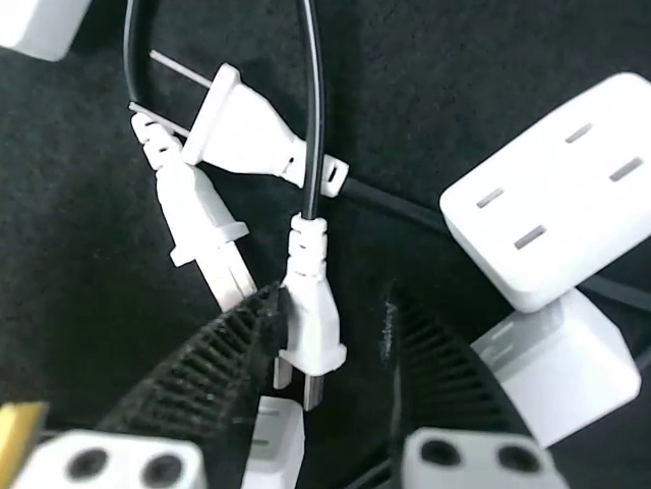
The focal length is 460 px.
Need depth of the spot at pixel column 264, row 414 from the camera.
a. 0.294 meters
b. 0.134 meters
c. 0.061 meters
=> b
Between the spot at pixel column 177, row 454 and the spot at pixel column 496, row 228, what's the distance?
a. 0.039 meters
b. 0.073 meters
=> b
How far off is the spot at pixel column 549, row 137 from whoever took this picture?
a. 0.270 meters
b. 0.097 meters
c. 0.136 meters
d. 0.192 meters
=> b
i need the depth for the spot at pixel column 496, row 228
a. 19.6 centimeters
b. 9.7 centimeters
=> b
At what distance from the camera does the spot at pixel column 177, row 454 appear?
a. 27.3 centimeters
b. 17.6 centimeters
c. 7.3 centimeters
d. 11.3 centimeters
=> c
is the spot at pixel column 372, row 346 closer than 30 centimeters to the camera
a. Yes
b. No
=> a
